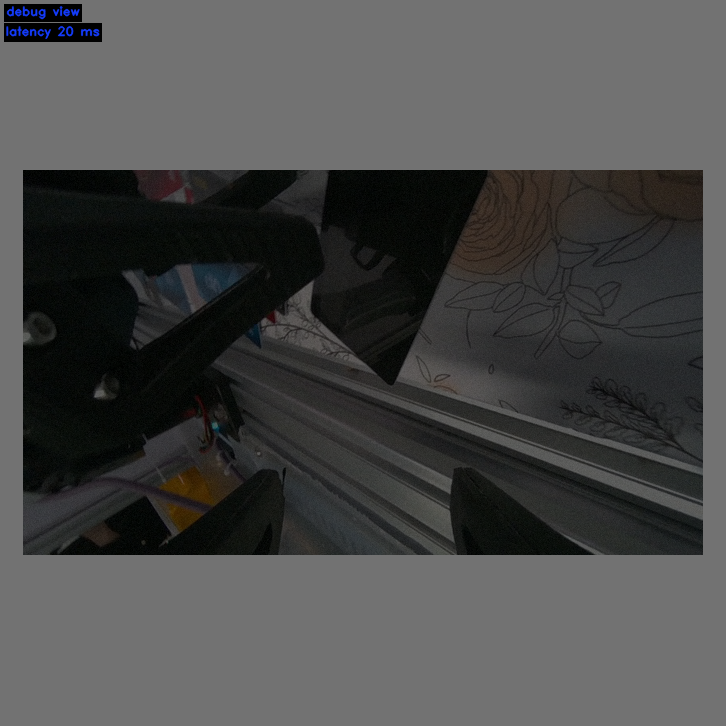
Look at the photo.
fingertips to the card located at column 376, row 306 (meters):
0.00 right; 0.04 up; 0.05 forward
